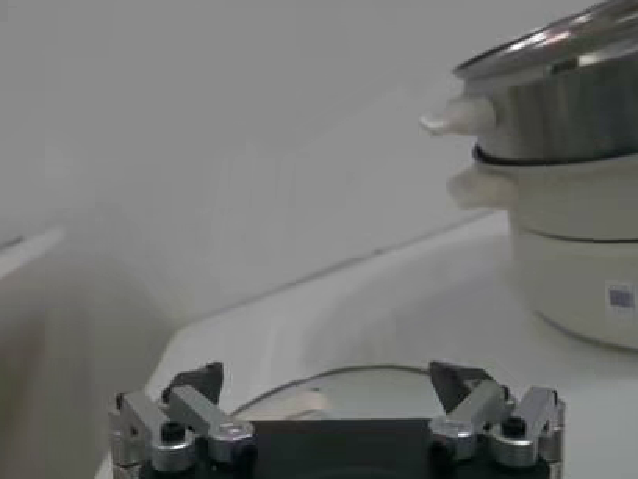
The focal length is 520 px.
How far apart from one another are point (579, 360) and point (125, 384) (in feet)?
2.222

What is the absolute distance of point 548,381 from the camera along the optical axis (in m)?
0.368

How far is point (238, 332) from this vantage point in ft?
2.211

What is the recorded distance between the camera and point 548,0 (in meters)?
0.671

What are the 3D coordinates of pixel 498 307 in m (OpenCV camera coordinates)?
(0.167, 0.064, 0.490)

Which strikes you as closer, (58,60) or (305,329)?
(305,329)

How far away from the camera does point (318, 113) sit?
0.705 metres

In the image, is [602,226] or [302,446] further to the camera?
[602,226]

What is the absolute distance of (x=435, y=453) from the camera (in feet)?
0.503

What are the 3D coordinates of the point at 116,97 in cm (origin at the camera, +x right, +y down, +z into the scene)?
(-27.6, -19.2, 69.4)

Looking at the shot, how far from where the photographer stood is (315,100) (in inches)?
27.59

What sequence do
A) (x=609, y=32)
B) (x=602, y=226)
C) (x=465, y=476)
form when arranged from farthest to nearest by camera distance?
1. (x=602, y=226)
2. (x=609, y=32)
3. (x=465, y=476)

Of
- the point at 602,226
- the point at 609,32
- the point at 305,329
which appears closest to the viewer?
the point at 609,32

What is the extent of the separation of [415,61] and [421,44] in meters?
0.022

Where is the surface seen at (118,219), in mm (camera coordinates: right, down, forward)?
(-293, -28, 739)

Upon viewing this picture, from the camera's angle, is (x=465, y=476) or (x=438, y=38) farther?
(x=438, y=38)

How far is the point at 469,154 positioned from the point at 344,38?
0.755 ft

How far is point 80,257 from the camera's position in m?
0.753

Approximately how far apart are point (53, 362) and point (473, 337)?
665mm

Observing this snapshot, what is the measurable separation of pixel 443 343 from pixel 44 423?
70.7 cm

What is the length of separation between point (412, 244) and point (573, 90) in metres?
0.448

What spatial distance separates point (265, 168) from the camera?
28.49 inches

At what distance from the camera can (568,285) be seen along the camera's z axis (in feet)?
1.223
